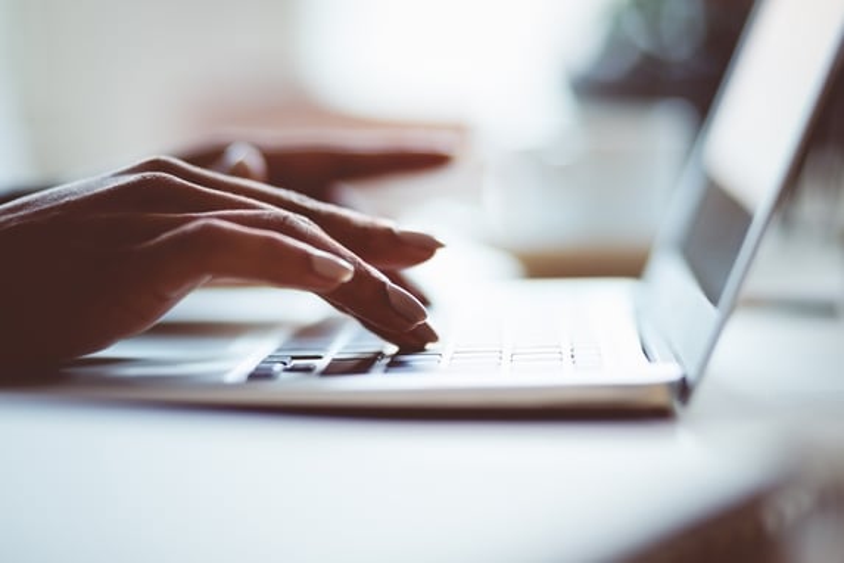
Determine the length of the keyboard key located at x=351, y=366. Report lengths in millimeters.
16 millimeters
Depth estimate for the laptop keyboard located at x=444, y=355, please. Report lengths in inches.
16.8 inches
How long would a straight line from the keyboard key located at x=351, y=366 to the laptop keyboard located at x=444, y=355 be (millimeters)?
29 millimeters
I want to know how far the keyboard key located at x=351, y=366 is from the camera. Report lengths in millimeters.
413 millimeters
